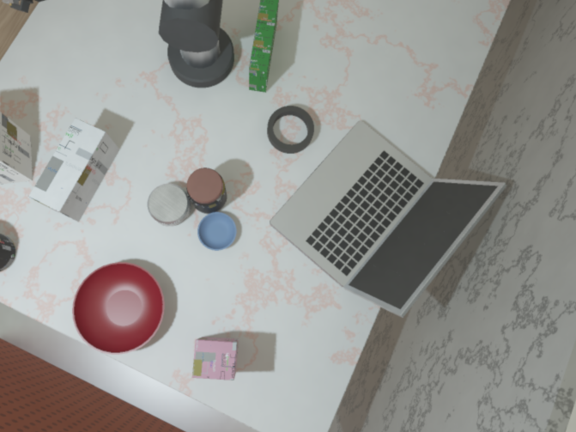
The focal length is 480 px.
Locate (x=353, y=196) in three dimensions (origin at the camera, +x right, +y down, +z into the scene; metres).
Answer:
(0.138, -0.041, 1.021)

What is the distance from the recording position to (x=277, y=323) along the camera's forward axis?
3.180ft

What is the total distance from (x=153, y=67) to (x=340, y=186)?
1.609ft

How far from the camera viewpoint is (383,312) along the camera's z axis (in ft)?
4.433

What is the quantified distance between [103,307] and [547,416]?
772 mm

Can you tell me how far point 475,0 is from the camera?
115.2 centimetres

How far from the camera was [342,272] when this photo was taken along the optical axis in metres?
0.987

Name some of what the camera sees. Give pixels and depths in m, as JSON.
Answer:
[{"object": "can", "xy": [169, 204], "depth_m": 0.966}, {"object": "bowl", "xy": [118, 308], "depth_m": 0.947}]

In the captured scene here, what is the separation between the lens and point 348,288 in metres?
0.968

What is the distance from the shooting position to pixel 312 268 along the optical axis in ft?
3.270

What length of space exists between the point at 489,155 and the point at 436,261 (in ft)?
1.270

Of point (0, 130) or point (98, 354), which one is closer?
point (0, 130)

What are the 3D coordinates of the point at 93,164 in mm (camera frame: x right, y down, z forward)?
(-379, -101, 930)

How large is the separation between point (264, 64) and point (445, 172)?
68.4cm

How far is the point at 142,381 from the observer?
162.4cm

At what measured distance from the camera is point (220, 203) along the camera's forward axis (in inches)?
37.55

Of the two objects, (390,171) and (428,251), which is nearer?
(428,251)
